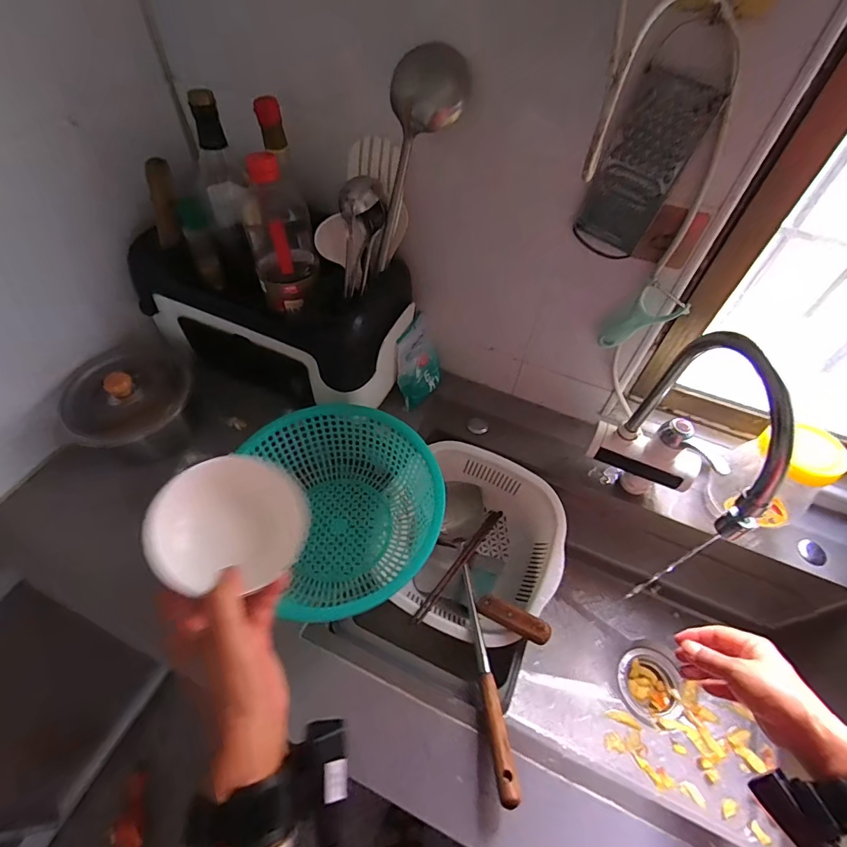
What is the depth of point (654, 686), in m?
0.697
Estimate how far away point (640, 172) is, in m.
0.461
